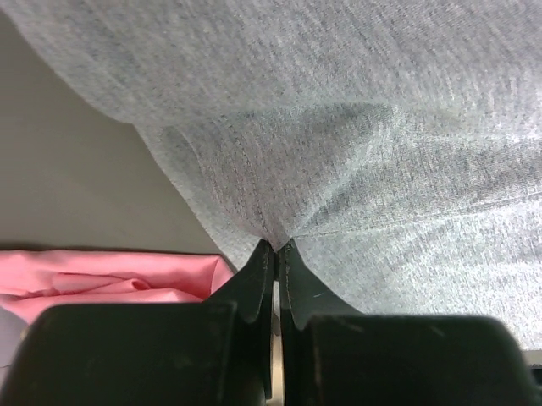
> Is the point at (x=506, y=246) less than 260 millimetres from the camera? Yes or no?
yes
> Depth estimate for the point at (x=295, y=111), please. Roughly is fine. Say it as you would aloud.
one hundred thirty-eight millimetres
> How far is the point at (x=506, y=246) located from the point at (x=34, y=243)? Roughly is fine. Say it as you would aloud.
two hundred seventy-eight millimetres
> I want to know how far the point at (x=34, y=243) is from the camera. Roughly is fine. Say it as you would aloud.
two hundred fifteen millimetres
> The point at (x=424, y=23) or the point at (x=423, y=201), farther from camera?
the point at (x=423, y=201)
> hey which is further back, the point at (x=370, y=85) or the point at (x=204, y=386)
the point at (x=370, y=85)
